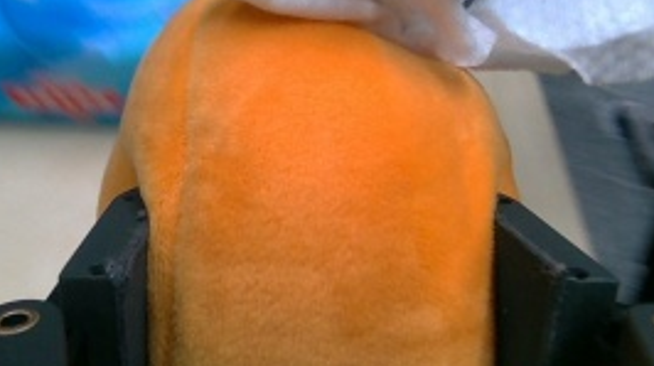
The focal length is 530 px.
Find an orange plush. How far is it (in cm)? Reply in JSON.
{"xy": [311, 151], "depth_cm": 7.8}
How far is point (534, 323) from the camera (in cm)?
7.3
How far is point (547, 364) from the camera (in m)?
0.070
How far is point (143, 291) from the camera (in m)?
0.078
